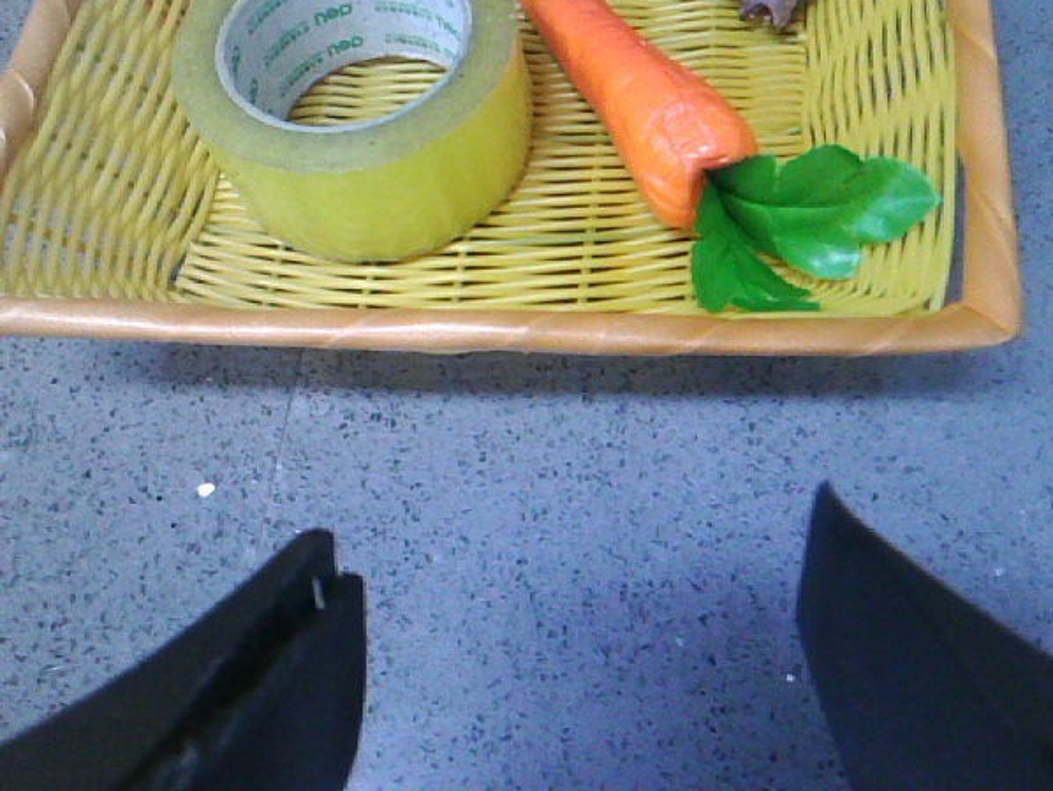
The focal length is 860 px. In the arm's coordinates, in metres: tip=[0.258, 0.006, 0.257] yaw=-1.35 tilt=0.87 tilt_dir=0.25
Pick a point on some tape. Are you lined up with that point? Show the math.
Tape: pixel (384, 187)
Where the gripper would land if it went straight down: (602, 715)
Gap right in the picture ≈ -0.058 m
Gap up in the picture ≈ 0.141 m
Picture right, in the arm's axes = (cos(yaw), sin(yaw)) = (cos(-1.35), sin(-1.35)) = (0.219, -0.976)
Picture up, in the arm's axes = (-sin(yaw), cos(yaw)) = (0.976, 0.219)
Move = gap right × picture right + gap up × picture up = -0.058 × (0.219, -0.976) + 0.141 × (0.976, 0.219) = (0.125, 0.087) m
Goal = tip + move = (0.258, 0.006) + (0.125, 0.087) = (0.383, 0.093) m
Distance to move = √(0.125² + 0.087²) = 0.152 m
Lined up (within 0.02 m)? 0.152 ≥ 0.02, so no
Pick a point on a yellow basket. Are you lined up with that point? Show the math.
Yellow basket: pixel (131, 243)
Where the gripper would land if it went straight down: (602, 715)
Gap right in the picture ≈ -0.146 m
Gap up in the picture ≈ 0.140 m
Picture right, in the arm's axes = (cos(yaw), sin(yaw)) = (cos(-1.35), sin(-1.35)) = (0.219, -0.976)
Picture up, in the arm's axes = (-sin(yaw), cos(yaw)) = (0.976, 0.219)
Move = gap right × picture right + gap up × picture up = -0.146 × (0.219, -0.976) + 0.140 × (0.976, 0.219) = (0.105, 0.173) m
Goal = tip + move = (0.258, 0.006) + (0.105, 0.173) = (0.363, 0.179) m
Distance to move = √(0.105² + 0.173²) = 0.202 m
Lined up (within 0.02 m)? 0.202 ≥ 0.02, so no
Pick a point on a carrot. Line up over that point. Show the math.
Carrot: pixel (675, 129)
Where the gripper would land if it went straight down: (602, 715)
Gap right in the picture ≈ 0.030 m
Gap up in the picture ≈ 0.162 m
Picture right, in the arm's axes = (cos(yaw), sin(yaw)) = (cos(-1.35), sin(-1.35)) = (0.219, -0.976)
Picture up, in the arm's axes = (-sin(yaw), cos(yaw)) = (0.976, 0.219)
Move = gap right × picture right + gap up × picture up = 0.030 × (0.219, -0.976) + 0.162 × (0.976, 0.219) = (0.165, 0.006) m
Goal = tip + move = (0.258, 0.006) + (0.165, 0.006) = (0.423, 0.012) m
Distance to move = √(0.165² + 0.006²) = 0.165 m
Lined up before the move (within 0.02 m)? 0.165 ≥ 0.02, so no
